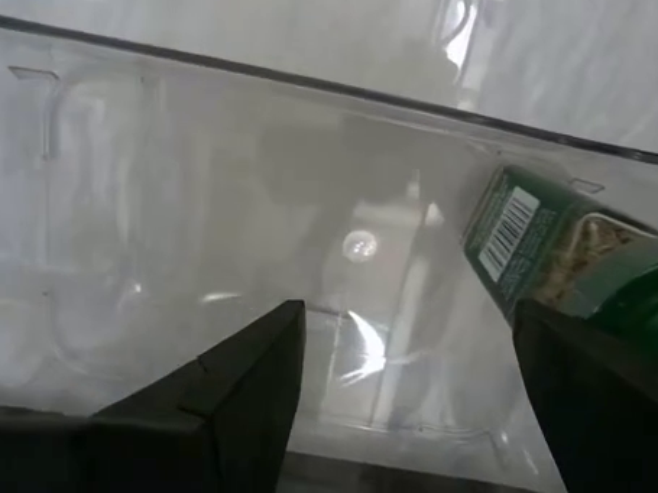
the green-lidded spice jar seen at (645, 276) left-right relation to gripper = right
